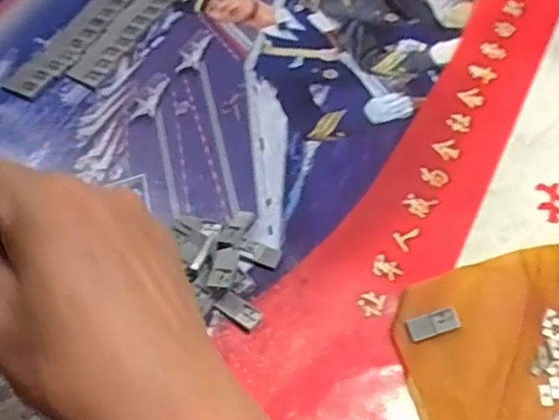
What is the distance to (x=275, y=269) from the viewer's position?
0.39 m

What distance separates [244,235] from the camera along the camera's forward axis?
0.40 m

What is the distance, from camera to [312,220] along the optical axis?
1.335 feet

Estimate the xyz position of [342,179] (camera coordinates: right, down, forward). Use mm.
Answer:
(43, -20, 426)

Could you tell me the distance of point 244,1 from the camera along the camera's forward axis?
0.53 metres

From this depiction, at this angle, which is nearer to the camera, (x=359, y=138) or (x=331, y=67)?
(x=359, y=138)

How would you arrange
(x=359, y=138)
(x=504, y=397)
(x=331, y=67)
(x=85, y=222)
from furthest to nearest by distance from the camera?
1. (x=331, y=67)
2. (x=359, y=138)
3. (x=504, y=397)
4. (x=85, y=222)

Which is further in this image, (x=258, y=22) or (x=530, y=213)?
(x=258, y=22)

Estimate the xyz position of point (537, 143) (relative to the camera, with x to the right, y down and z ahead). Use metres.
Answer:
(0.183, -0.046, 0.447)

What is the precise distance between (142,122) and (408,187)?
193mm

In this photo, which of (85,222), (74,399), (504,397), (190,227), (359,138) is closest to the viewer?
(74,399)

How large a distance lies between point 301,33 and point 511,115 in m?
0.17

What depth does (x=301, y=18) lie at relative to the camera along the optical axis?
20.60 inches

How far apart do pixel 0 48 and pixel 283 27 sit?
0.702 ft

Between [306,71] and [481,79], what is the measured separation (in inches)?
5.18

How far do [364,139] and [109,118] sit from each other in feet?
0.60

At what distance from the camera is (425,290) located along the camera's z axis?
369 mm

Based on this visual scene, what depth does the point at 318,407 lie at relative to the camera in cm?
33.9

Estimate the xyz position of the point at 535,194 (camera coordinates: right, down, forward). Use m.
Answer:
(0.172, -0.010, 0.421)

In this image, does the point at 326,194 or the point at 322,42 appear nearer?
the point at 326,194

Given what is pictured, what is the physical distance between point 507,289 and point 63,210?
0.26 m

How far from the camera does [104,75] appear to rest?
1.593 ft

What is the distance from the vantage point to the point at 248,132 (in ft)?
1.48
